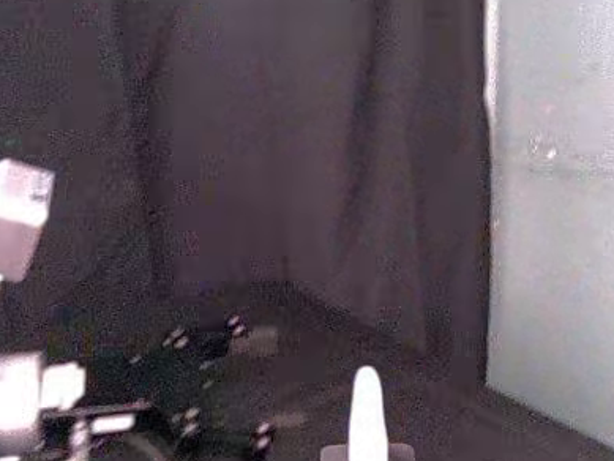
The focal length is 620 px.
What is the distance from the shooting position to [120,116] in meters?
0.776

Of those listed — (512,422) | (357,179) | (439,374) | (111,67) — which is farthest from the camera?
(357,179)

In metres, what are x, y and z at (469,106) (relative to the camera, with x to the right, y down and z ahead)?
(0.230, -0.175, 0.871)

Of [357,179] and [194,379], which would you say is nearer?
[194,379]

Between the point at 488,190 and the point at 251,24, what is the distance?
15.86 inches

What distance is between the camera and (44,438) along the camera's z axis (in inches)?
14.54

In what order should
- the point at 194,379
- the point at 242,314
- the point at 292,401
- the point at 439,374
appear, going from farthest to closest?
the point at 242,314 → the point at 439,374 → the point at 292,401 → the point at 194,379

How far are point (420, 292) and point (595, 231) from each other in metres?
0.272

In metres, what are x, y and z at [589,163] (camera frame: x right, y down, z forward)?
(0.364, -0.086, 0.788)

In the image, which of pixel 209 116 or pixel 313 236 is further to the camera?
pixel 313 236

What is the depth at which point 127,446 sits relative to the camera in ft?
1.738

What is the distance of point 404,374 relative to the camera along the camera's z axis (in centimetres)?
63.1

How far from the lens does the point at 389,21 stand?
0.852m

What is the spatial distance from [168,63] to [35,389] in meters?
0.518

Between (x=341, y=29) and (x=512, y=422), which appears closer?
(x=512, y=422)

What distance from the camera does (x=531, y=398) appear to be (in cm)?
93.2

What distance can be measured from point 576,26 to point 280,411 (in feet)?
1.939

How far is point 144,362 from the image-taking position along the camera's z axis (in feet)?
1.325

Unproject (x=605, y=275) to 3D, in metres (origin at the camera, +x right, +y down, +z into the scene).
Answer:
(0.389, 0.059, 0.796)

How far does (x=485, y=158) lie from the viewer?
34.71 inches

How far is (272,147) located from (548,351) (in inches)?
19.48

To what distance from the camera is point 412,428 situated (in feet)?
1.758

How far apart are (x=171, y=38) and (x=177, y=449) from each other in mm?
555
